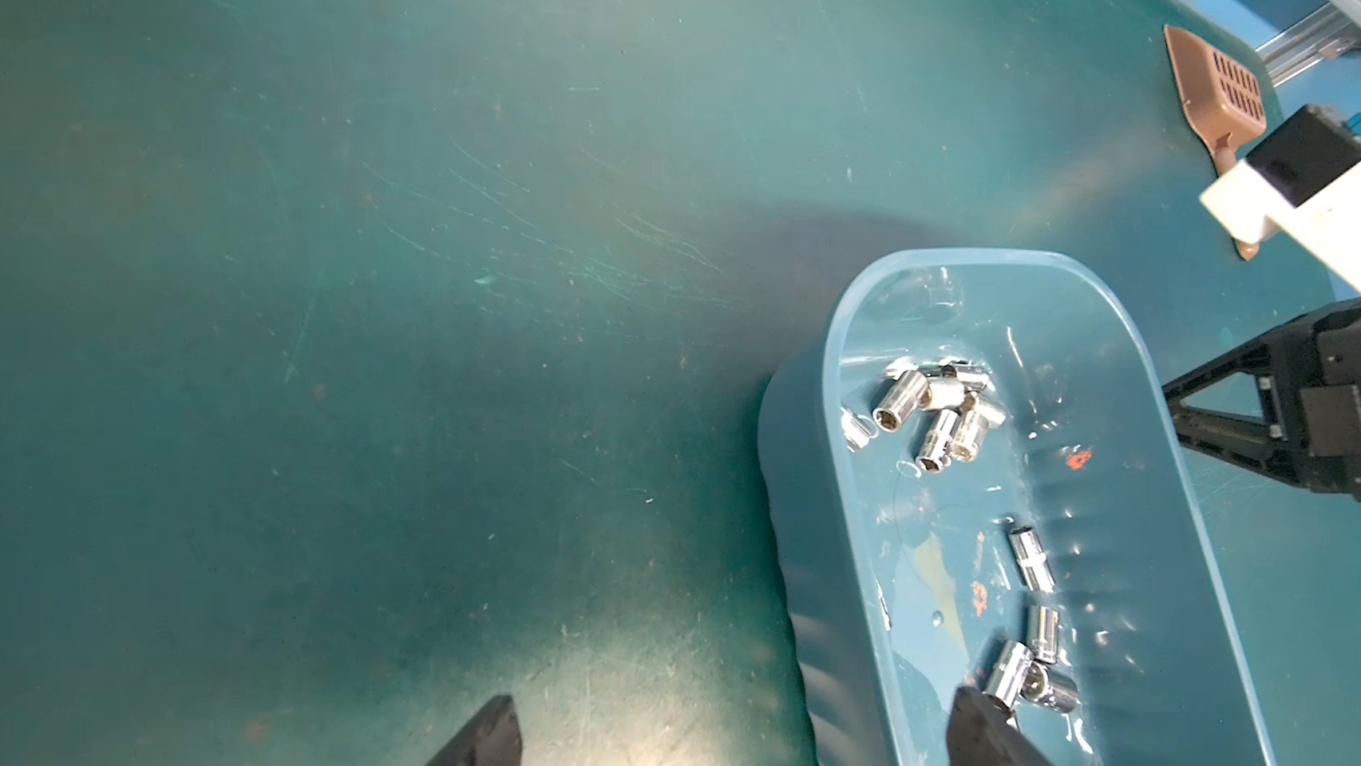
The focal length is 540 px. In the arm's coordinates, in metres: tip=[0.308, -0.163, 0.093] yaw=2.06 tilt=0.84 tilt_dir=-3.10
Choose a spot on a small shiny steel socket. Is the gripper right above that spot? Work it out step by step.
Small shiny steel socket: pixel (905, 396)
Where the gripper would land: (625, 616)
Gap right in the picture ≈ 0.107 m
Gap up in the picture ≈ 0.072 m
Picture right, in the arm's axes = (cos(yaw), sin(yaw)) = (cos(2.06), sin(2.06)) = (-0.470, 0.883)
Picture up, in the arm's axes = (-sin(yaw), cos(yaw)) = (-0.883, -0.470)
Move = gap right × picture right + gap up × picture up = 0.107 × (-0.470, 0.883) + 0.072 × (-0.883, -0.470) = (-0.114, 0.061) m
Target = tip + move = (0.308, -0.163) + (-0.114, 0.061) = (0.194, -0.102) m
Distance to move = √((-0.114)² + 0.061²) = 0.129 m
Lined up (within 0.02 m)? 0.129 ≥ 0.02, so no
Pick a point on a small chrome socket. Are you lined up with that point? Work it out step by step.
Small chrome socket: pixel (931, 459)
Where the gripper would land: (625, 616)
Gap right in the picture ≈ 0.121 m
Gap up in the picture ≈ 0.050 m
Picture right, in the arm's axes = (cos(yaw), sin(yaw)) = (cos(2.06), sin(2.06)) = (-0.470, 0.883)
Picture up, in the arm's axes = (-sin(yaw), cos(yaw)) = (-0.883, -0.470)
Move = gap right × picture right + gap up × picture up = 0.121 × (-0.470, 0.883) + 0.050 × (-0.883, -0.470) = (-0.101, 0.083) m
Target = tip + move = (0.308, -0.163) + (-0.101, 0.083) = (0.207, -0.080) m
Distance to move = √((-0.101)² + 0.083²) = 0.131 m
Lined up (within 0.02 m)? 0.131 ≥ 0.02, so no
